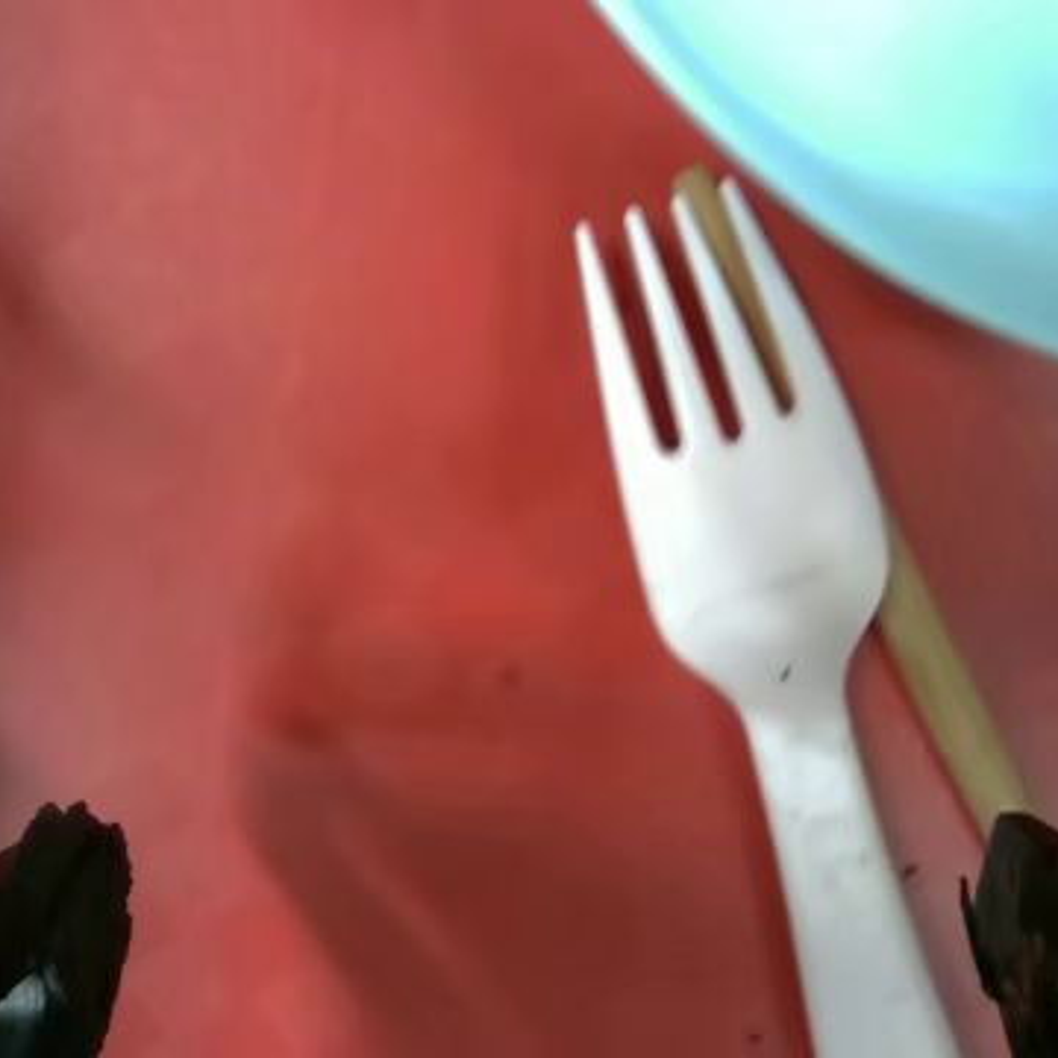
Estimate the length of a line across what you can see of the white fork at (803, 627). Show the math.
True size ~ 2.4 cm
Opposite edges: (686, 660), (878, 607)
Apparent size = sqrt((878 - 686)**2 + (660 - 607)**2) = 199 px
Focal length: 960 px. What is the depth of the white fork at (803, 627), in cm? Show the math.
Depth = focal length * true size / apparent size = 960 * 2.4 / 199 = 11.6 cm
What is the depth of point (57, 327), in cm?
10.1
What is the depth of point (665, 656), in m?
0.117
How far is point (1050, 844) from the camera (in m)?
0.084
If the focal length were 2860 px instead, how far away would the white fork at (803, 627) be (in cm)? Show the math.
Depth = focal length * true size / apparent size = 2860 * 2.4 / 199 = 34.5 cm
